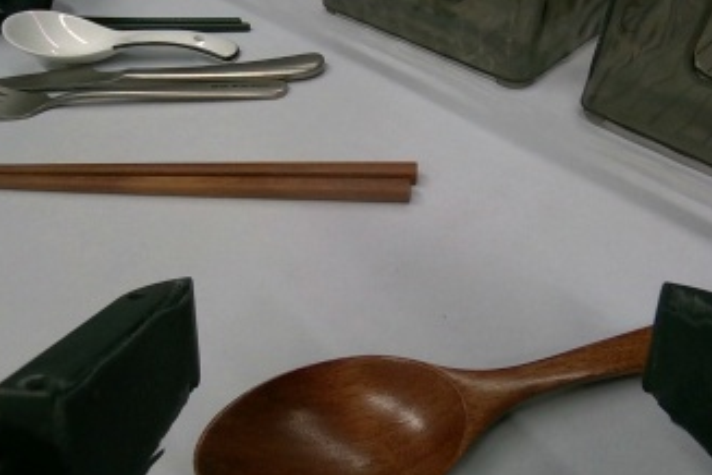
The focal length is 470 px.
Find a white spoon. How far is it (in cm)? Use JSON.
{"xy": [62, 38], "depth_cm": 26.9}
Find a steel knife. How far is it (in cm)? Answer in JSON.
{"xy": [303, 66], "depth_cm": 23.6}
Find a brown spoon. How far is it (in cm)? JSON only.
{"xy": [336, 443], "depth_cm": 11.5}
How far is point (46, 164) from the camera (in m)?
0.207
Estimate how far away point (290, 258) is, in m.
0.165
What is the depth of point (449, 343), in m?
0.139
